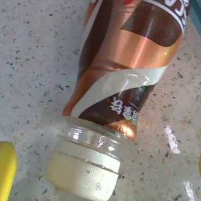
Fingers up or down in cam image for the brown plastic bottle at <137, 40> = Up.
